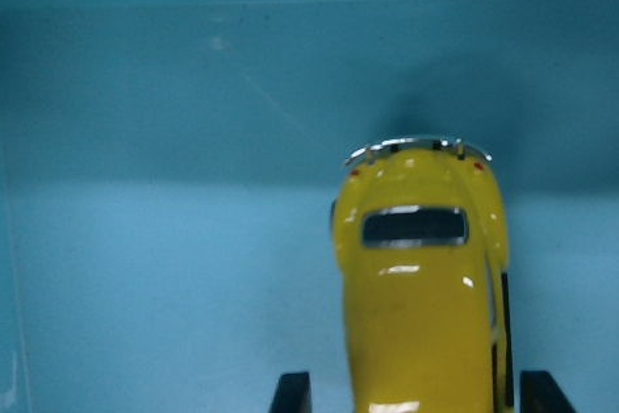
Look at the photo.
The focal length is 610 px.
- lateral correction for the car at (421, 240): 0.1 cm right.
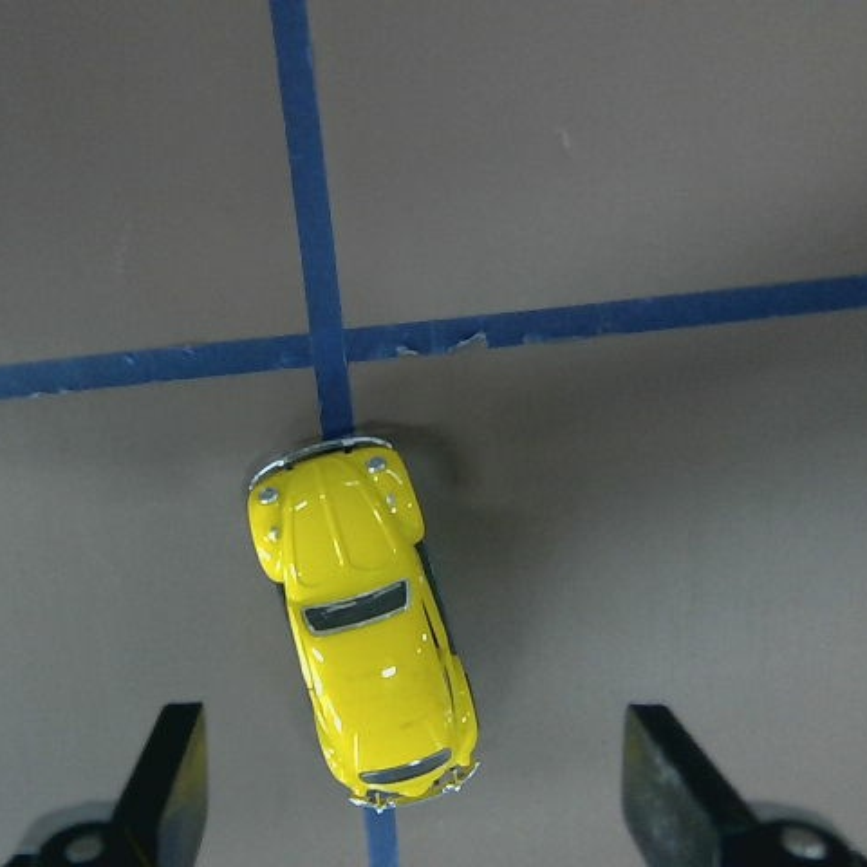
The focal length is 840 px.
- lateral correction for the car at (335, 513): 1.5 cm left.
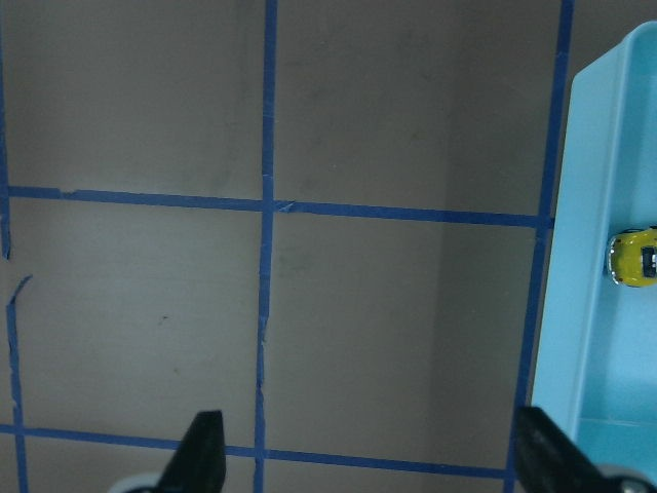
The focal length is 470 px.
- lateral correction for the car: 23.0 cm right.
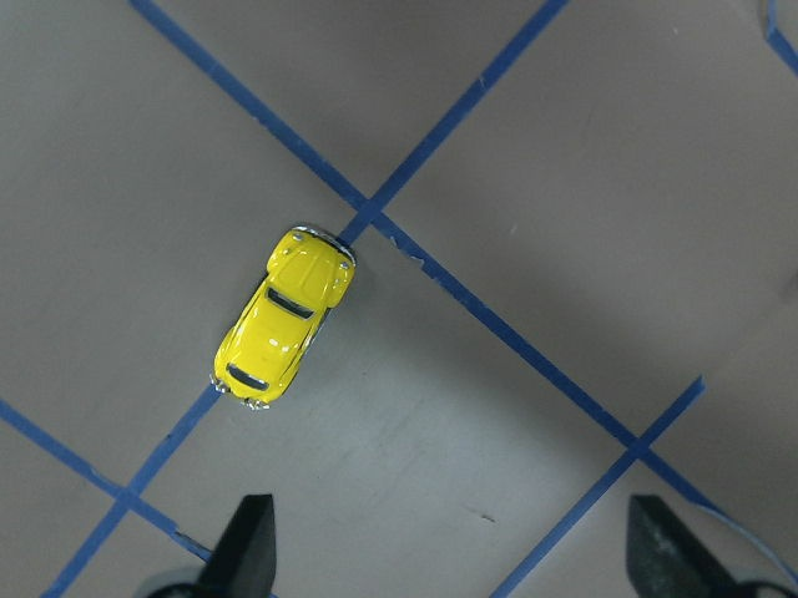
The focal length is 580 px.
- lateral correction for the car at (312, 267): 6.1 cm left.
